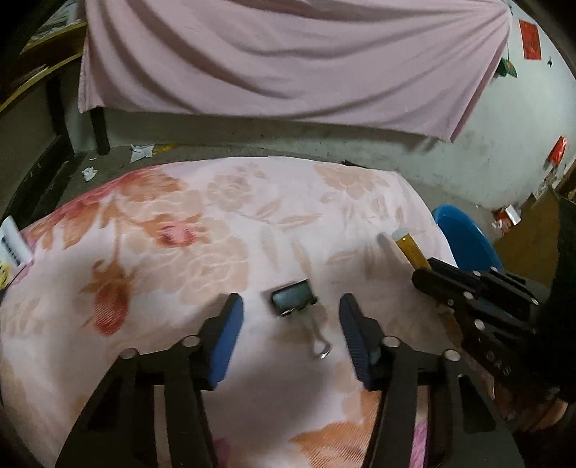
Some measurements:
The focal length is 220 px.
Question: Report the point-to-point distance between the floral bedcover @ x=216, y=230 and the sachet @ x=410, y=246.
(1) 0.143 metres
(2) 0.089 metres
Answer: 1

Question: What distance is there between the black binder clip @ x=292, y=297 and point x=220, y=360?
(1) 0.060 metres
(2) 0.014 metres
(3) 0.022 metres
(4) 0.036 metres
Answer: 1

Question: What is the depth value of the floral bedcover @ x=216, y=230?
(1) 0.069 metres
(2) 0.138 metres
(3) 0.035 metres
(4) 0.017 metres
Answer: 2

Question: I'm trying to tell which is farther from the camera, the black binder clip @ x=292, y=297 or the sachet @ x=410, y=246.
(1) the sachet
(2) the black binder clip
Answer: 1

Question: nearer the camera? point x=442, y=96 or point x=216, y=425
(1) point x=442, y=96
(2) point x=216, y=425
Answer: 2

